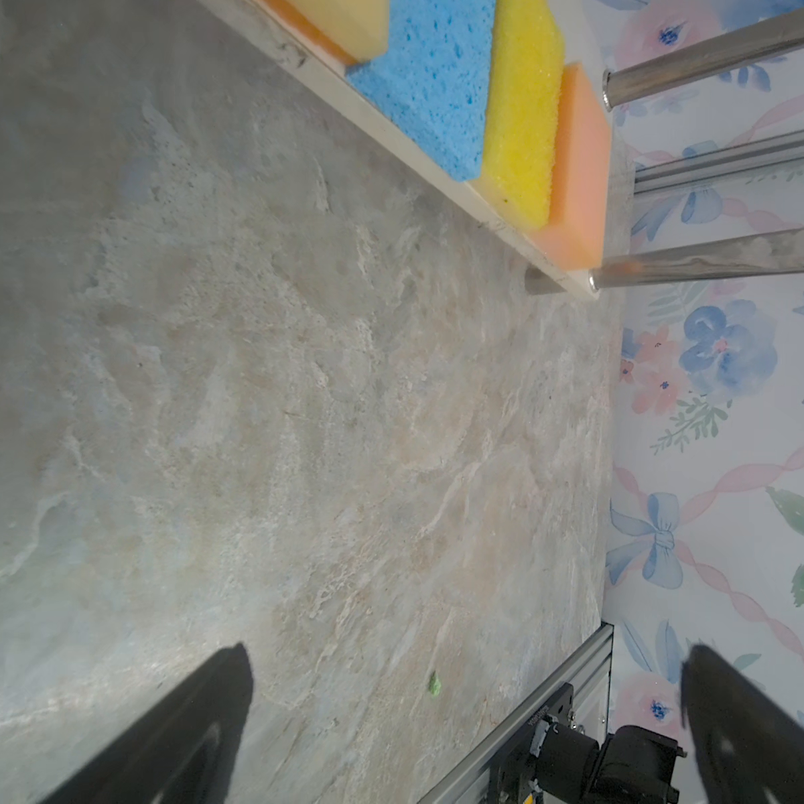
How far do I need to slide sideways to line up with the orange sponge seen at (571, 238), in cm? Right: 7.4 centimetres
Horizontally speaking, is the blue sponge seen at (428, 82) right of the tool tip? No
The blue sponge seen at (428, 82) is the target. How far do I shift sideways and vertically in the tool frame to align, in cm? Left: 1.3 centimetres; up: 12.0 centimetres
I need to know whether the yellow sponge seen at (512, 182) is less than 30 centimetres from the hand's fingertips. Yes
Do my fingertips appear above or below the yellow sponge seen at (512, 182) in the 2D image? Below
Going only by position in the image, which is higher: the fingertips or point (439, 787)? The fingertips
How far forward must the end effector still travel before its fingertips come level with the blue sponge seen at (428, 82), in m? 0.167 metres
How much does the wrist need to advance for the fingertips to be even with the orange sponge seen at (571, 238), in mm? 251 millimetres
